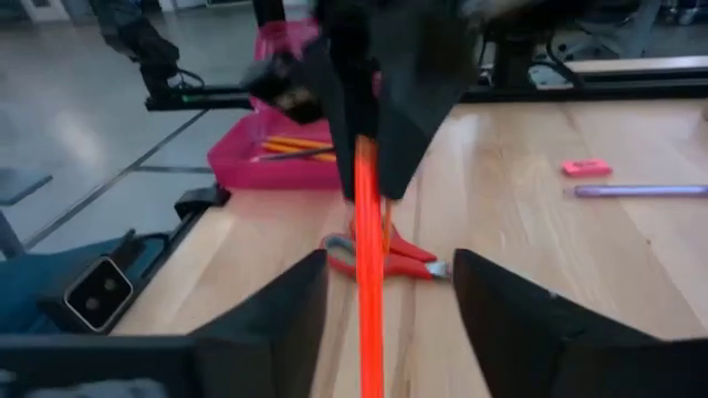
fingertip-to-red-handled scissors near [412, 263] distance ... 18.6 cm.
